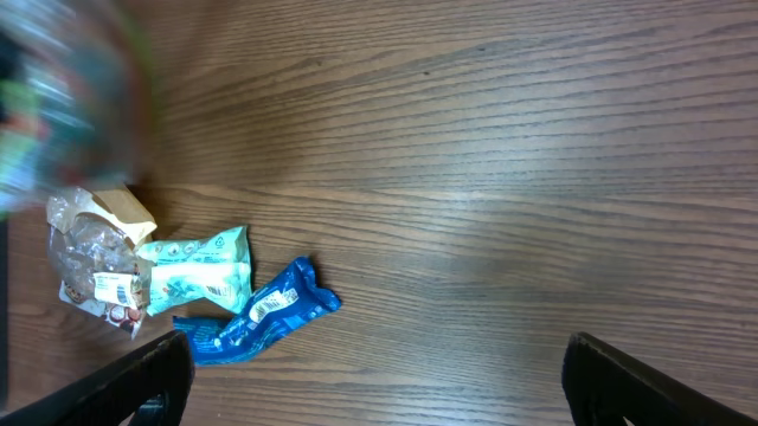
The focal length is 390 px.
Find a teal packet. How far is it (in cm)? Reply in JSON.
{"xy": [201, 270], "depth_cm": 36.1}
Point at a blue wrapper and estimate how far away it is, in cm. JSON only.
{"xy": [290, 302], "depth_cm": 33.4}
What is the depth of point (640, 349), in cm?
27.9
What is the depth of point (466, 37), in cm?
30.8
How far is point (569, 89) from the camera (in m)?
0.286
